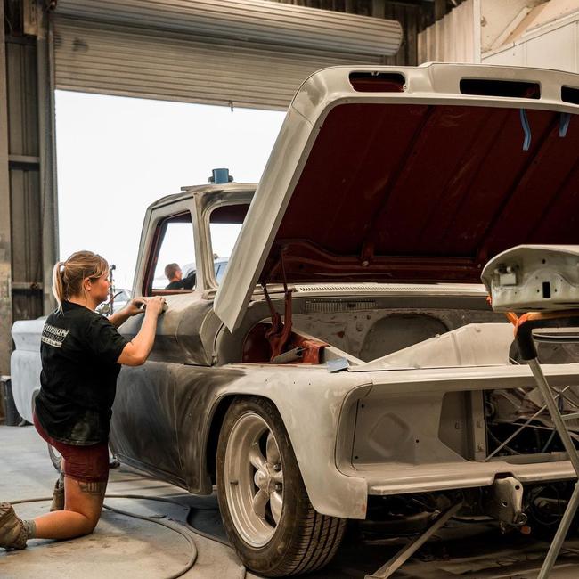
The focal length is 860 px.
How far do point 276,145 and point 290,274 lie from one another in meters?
0.88

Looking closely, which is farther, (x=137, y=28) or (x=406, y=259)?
(x=137, y=28)

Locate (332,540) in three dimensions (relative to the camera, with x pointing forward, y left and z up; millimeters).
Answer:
(3252, -163, -949)

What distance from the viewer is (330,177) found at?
3754 millimetres

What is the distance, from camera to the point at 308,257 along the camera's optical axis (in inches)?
162

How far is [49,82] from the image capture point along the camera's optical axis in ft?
36.6

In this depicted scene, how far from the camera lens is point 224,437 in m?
3.69

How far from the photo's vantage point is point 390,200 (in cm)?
405

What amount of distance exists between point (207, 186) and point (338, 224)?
863 millimetres

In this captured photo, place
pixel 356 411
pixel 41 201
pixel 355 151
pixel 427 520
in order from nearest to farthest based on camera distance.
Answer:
pixel 356 411 < pixel 355 151 < pixel 427 520 < pixel 41 201

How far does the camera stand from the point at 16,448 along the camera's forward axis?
25.1 feet

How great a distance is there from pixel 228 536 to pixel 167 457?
2.17ft

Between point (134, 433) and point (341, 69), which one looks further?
point (134, 433)

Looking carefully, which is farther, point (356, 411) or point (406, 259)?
point (406, 259)

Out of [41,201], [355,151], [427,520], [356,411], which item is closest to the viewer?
[356,411]

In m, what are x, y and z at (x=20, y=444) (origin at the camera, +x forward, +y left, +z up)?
(7.97, 2.50, -1.43)

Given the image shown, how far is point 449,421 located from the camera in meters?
3.22

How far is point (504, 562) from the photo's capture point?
11.8 ft

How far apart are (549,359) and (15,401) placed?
4.28 metres

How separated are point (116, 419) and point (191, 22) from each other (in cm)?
814

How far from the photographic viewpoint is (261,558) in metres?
3.37

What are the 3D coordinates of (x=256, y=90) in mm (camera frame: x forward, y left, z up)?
(12539, 474, 2904)

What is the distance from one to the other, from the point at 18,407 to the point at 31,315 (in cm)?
455
